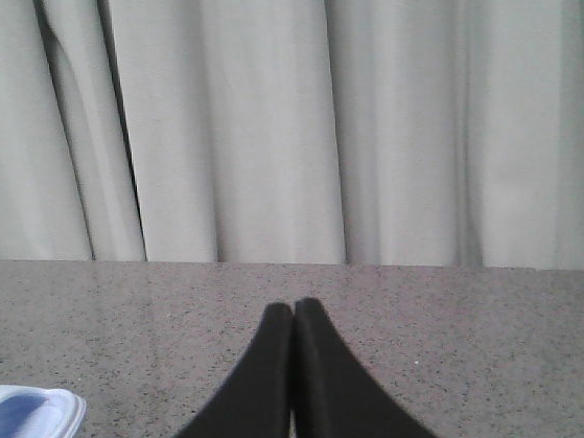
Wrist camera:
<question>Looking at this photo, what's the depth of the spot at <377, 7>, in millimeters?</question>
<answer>558 mm</answer>
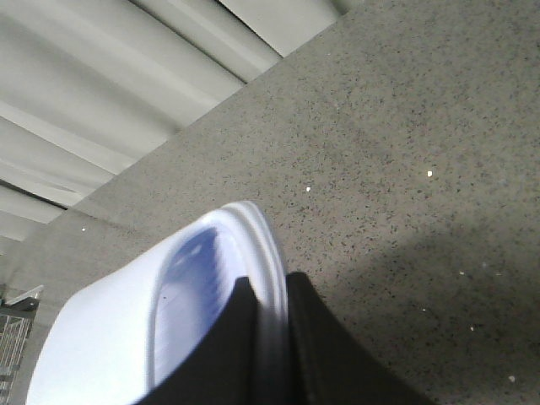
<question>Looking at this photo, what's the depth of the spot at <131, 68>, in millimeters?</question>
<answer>617 mm</answer>
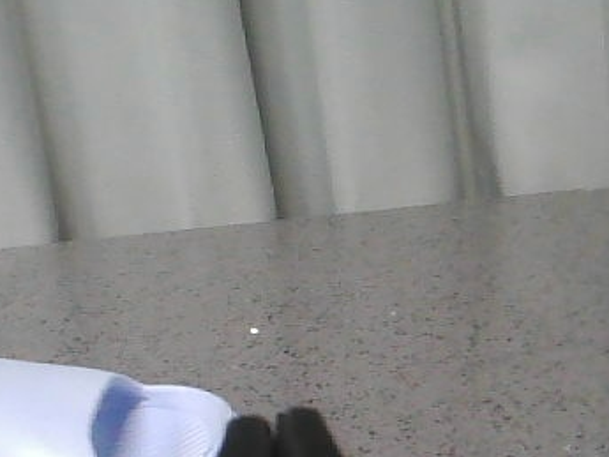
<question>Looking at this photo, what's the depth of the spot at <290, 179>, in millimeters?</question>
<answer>658 mm</answer>
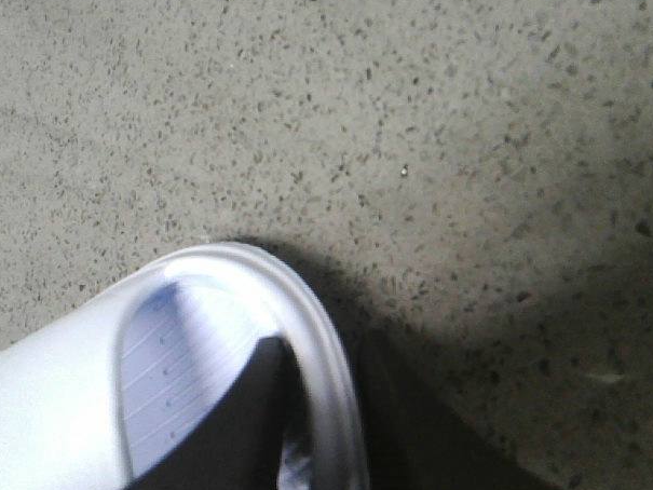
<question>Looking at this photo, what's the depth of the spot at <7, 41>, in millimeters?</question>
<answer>273 mm</answer>
